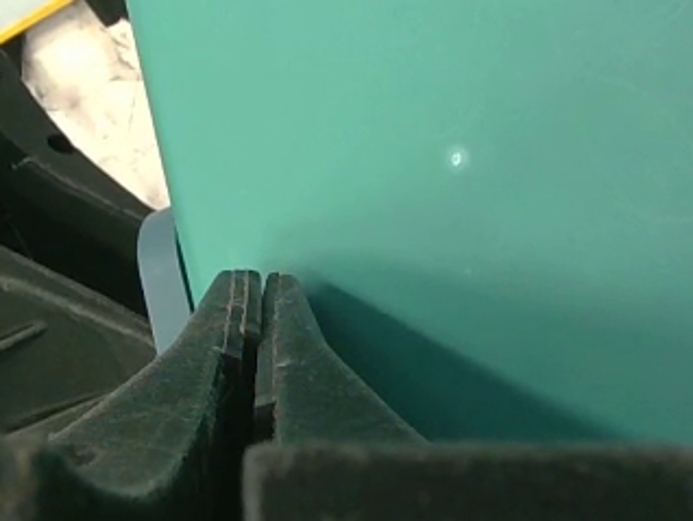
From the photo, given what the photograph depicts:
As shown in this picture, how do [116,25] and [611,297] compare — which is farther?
[116,25]

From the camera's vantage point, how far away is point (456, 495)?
33 mm

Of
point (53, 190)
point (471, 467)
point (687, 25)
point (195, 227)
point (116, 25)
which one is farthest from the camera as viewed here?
point (116, 25)

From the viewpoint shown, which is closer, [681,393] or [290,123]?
[681,393]

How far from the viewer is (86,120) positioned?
1.649ft

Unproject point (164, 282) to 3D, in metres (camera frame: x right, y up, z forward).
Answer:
(-0.038, -0.004, 0.177)

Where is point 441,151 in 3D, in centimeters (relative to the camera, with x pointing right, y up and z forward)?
(1.4, 1.6, 12.7)

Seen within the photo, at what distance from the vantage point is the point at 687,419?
0.105 meters

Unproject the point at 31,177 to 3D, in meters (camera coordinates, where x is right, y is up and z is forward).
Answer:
(-0.087, 0.023, 0.231)

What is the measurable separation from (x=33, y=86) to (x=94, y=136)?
0.282ft

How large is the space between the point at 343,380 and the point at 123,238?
0.467ft

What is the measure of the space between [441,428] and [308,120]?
0.055 meters

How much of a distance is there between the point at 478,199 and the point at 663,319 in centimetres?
3.0

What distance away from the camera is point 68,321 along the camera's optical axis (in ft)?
0.639

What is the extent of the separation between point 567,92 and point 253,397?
0.056m

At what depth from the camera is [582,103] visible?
0.362 feet

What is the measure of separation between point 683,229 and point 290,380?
0.162ft

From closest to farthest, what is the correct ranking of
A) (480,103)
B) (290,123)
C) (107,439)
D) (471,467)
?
(471,467) < (107,439) < (480,103) < (290,123)

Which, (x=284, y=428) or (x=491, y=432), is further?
(x=491, y=432)

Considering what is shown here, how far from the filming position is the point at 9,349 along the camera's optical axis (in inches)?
8.03

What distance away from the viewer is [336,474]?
33 mm

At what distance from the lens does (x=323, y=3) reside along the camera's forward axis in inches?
5.55

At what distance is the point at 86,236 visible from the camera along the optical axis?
0.230m
